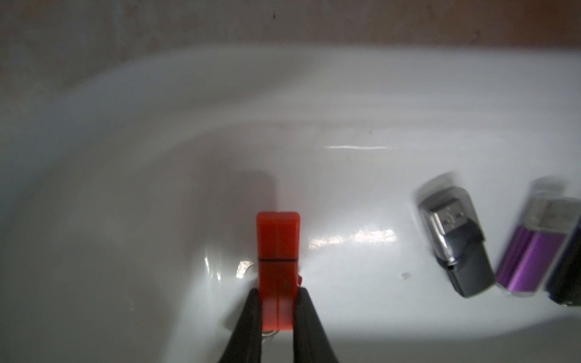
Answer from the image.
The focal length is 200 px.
[request] At what distance from the camera does the spot at (290, 230) appear? A rough figure will do.
[reply] Seen from the camera, the spot at (290, 230) lies at a depth of 8 centimetres.
[request] What's the camera's distance to the white storage box at pixel (314, 94)? A rough figure will do.
[reply] The depth at the white storage box at pixel (314, 94) is 8 centimetres.
[request] The spot at (181, 341) nearer to the lens than the red usb flash drive at pixel (278, 241)? (yes/no)
[reply] no
[request] What's the camera's distance to the spot at (336, 259)? A rough figure will do.
[reply] The distance between the lens and the spot at (336, 259) is 10 centimetres.
